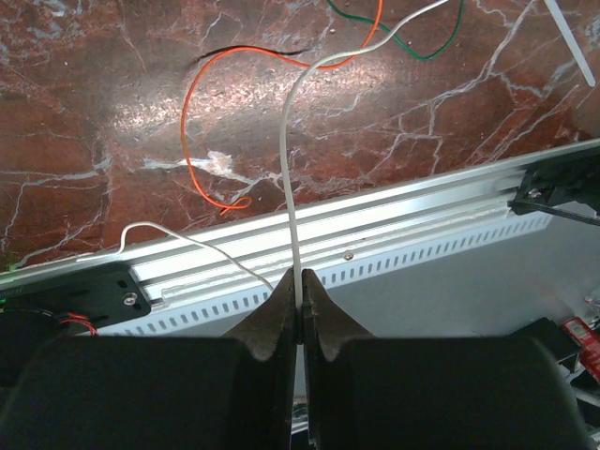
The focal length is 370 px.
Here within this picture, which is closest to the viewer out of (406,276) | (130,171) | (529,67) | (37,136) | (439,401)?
(439,401)

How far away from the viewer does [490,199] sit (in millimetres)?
401

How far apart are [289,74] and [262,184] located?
9.1 cm

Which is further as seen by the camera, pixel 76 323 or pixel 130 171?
pixel 76 323

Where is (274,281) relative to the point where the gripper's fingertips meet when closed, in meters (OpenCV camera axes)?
(-0.022, 0.040, 0.235)

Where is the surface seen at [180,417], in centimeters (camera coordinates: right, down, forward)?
(-1.0, 1.6, 3.0)

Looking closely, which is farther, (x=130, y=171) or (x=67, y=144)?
(x=130, y=171)

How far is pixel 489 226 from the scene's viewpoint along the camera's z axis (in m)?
0.432

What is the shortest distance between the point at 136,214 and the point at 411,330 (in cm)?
43.9

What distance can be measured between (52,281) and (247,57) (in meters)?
0.238

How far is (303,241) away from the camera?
360 millimetres

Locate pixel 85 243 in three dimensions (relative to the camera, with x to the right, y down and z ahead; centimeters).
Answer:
(-17.2, 1.4, 29.1)

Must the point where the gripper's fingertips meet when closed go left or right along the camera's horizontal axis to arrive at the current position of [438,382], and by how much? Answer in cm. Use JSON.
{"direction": "right", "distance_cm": 1.8}

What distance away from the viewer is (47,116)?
0.222 m

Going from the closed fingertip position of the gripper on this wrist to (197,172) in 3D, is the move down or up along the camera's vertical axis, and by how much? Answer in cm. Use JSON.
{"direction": "up", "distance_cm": 5.8}

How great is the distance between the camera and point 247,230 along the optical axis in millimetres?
330

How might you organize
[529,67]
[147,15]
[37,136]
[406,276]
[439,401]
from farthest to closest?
[406,276]
[529,67]
[37,136]
[147,15]
[439,401]

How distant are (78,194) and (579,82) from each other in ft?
1.418

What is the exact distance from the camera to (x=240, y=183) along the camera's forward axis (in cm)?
29.6

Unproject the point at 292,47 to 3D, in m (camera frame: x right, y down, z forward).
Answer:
(-0.005, -0.116, 0.237)

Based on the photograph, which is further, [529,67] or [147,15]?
[529,67]

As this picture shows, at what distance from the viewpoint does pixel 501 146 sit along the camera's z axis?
13.95 inches

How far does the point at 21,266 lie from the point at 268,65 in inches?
9.77

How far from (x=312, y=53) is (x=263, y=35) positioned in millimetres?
35

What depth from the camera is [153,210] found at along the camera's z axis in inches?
11.38

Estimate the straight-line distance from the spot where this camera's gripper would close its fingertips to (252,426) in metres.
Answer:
0.106

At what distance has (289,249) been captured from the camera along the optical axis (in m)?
0.363
